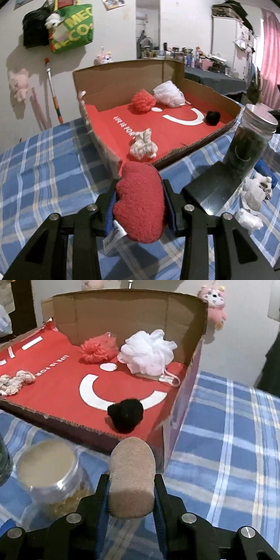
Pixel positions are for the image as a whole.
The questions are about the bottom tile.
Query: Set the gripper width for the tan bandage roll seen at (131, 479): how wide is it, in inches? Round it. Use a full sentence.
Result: The tan bandage roll seen at (131, 479) is roughly 1 inch across.
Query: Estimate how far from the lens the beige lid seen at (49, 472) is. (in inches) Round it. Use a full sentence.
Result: The beige lid seen at (49, 472) lies at roughly 4 inches from the camera.
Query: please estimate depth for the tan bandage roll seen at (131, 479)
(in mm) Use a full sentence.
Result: The tan bandage roll seen at (131, 479) has a depth from the camera of 98 millimeters.
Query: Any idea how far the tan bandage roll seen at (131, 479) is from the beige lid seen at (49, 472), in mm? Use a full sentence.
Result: The estimated distance from the beige lid seen at (49, 472) to the tan bandage roll seen at (131, 479) is 45 millimeters.
